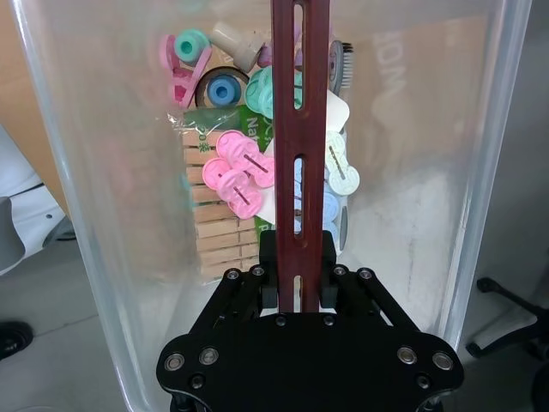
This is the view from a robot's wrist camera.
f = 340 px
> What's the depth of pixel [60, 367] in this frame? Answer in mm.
1167 mm
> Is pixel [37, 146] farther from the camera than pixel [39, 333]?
no
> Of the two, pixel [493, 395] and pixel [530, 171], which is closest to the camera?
pixel [530, 171]
